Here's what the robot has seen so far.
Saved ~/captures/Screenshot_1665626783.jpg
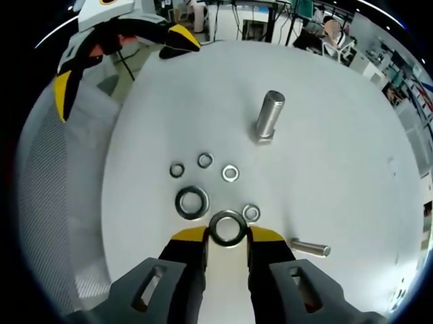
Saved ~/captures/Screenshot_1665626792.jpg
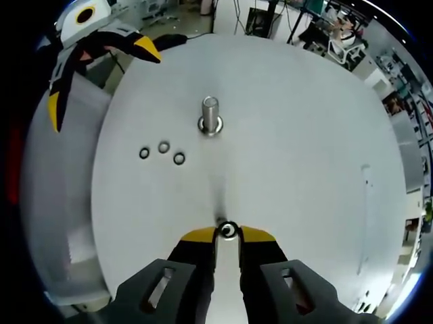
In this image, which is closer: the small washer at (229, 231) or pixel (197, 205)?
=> The small washer at (229, 231).
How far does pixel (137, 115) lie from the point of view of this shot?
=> 21.7 centimeters.
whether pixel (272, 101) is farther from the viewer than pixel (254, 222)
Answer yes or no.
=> Yes.
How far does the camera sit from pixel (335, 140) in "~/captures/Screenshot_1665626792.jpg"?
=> 23.0 centimeters.
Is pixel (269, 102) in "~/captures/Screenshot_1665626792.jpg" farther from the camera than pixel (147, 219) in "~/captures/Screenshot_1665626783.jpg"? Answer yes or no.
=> Yes.
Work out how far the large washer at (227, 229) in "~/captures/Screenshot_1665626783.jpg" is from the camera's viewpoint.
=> 13.4 centimeters.
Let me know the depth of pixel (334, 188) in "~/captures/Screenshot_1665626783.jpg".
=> 14.8 centimeters.
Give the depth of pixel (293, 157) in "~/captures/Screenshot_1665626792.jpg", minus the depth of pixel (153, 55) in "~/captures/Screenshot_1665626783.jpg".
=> -8.3 centimeters.
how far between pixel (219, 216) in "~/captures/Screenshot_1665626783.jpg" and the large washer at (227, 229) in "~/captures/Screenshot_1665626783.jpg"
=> 2.2 centimeters.
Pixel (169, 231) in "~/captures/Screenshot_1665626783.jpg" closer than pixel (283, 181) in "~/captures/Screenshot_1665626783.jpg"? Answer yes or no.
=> Yes.
